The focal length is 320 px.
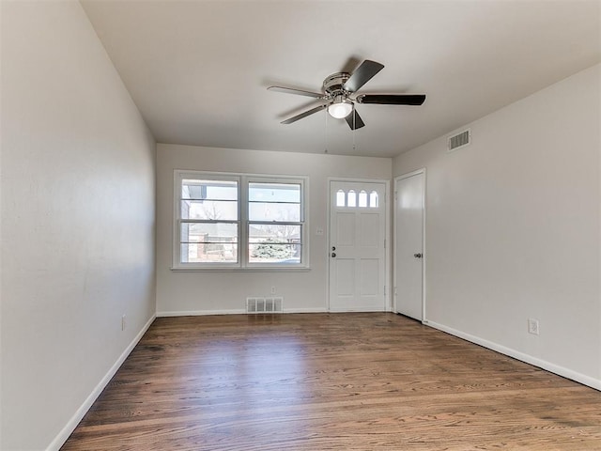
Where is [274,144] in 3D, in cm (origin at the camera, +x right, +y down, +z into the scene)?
(-37, -117, 459)

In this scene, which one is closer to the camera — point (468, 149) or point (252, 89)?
point (252, 89)

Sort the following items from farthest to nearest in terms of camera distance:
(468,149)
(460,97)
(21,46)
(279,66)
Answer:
(468,149) > (460,97) > (279,66) > (21,46)

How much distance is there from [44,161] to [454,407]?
283cm

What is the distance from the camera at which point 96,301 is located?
2.18m

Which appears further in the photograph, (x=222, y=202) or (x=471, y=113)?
(x=222, y=202)

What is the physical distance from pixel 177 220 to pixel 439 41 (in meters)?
3.94

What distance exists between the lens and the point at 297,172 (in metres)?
5.05

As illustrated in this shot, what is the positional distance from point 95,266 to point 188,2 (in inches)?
69.5

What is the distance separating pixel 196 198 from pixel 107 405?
123 inches

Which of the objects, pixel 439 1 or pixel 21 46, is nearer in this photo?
pixel 21 46

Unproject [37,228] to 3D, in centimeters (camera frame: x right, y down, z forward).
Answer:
(-121, 2, 146)

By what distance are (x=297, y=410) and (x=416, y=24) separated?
8.56 feet

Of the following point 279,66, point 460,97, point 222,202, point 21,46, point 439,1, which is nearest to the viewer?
point 21,46

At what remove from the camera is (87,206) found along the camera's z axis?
204 cm

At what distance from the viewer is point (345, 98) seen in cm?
266

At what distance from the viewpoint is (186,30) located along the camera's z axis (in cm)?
207

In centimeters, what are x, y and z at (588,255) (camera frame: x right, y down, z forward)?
(227, 23, 250)

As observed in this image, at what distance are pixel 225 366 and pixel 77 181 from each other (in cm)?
191

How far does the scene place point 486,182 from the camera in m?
3.45

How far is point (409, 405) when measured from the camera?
2.20 metres

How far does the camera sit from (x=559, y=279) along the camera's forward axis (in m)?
2.71

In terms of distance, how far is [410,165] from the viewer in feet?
15.9
